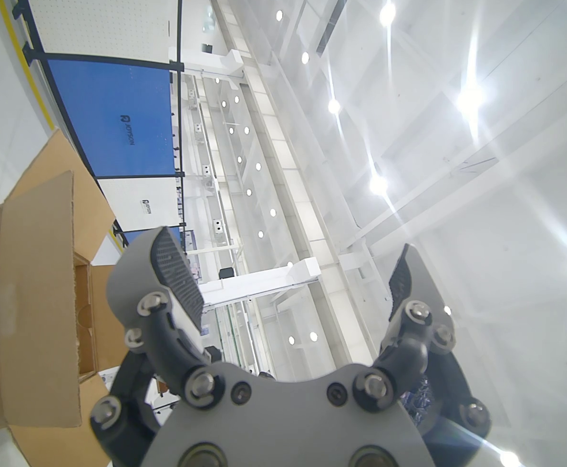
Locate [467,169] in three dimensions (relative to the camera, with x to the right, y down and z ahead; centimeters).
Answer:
(261.1, -91.1, 307.6)

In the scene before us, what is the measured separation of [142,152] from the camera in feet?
8.42

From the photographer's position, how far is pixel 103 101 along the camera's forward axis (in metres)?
2.01

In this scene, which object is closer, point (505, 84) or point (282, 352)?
point (505, 84)

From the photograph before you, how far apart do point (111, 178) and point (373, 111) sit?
4.35 m

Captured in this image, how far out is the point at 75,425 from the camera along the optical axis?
15.5 centimetres

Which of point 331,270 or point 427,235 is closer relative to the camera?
point 427,235

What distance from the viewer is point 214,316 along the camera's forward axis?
7075mm

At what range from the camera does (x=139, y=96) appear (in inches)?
81.21

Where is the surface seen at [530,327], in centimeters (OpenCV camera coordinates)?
(319.9, 122.7, 260.3)

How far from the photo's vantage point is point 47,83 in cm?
176.7

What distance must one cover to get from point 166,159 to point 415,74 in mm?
3892

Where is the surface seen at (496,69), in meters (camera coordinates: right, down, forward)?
(2.682, -2.082, 2.528)

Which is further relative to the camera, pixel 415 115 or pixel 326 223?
pixel 326 223

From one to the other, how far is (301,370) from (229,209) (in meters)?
5.37

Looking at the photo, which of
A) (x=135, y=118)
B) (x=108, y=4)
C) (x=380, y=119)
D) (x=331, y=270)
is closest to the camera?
(x=108, y=4)

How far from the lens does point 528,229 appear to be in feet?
8.34

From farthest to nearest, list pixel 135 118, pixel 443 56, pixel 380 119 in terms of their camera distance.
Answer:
pixel 380 119, pixel 443 56, pixel 135 118

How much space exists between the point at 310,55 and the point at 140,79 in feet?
15.04

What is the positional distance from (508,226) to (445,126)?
5.409ft

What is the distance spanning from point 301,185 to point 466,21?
4.06 m

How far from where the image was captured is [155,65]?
1.89 m

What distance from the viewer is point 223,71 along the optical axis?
6.45 metres
